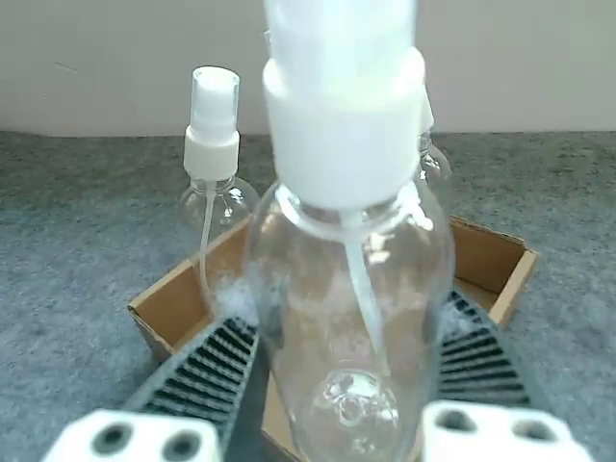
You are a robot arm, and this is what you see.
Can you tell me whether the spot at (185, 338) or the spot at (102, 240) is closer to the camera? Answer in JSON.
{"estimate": "spot at (185, 338)"}
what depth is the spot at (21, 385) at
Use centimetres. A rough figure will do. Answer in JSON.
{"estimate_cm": 24}
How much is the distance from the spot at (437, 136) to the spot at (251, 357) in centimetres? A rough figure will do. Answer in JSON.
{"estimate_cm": 35}
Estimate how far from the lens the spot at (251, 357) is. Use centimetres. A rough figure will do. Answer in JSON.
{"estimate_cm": 10}
